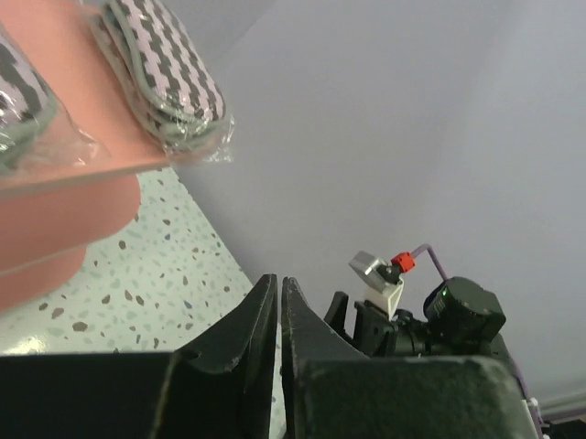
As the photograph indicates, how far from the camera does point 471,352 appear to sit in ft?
1.324

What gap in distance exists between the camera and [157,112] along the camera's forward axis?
0.986 ft

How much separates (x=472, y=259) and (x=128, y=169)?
67.8cm

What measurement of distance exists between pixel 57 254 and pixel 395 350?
0.379m

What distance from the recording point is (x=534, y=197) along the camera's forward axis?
66.1 centimetres

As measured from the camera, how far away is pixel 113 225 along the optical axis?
1.465 feet

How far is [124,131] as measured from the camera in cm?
29.9

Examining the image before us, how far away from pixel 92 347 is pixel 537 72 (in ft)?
2.797

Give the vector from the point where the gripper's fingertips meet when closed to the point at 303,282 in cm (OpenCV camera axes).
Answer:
(2.0, 12.6, 75.3)

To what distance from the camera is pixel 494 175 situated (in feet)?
2.216

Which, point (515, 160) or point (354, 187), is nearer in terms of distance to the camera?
point (515, 160)

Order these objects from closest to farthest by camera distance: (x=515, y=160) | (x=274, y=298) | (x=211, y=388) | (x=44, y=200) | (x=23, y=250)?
(x=211, y=388), (x=274, y=298), (x=23, y=250), (x=44, y=200), (x=515, y=160)

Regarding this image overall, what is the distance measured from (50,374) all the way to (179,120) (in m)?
0.301

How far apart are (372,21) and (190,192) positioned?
560 millimetres

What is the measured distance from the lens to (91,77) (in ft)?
0.981

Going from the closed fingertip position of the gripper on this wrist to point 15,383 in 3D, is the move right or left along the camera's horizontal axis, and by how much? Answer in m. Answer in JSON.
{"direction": "left", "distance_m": 0.017}

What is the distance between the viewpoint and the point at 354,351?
8.0cm

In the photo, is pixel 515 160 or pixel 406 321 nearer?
pixel 406 321

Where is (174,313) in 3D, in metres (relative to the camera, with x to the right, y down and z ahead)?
(-0.240, 0.175, 0.686)

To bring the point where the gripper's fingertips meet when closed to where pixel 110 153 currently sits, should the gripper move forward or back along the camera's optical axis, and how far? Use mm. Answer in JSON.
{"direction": "forward", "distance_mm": 125}

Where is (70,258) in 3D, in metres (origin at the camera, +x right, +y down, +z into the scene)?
(-0.359, 0.056, 0.554)

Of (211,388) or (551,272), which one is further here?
(551,272)

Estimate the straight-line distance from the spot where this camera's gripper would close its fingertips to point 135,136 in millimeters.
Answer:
229

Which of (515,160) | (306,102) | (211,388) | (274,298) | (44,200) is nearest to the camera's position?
(211,388)

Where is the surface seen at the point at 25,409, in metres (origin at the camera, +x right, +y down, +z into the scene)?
(-0.024, 0.016, 0.030)

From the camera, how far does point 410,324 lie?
0.411 metres

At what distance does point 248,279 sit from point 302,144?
0.366 m
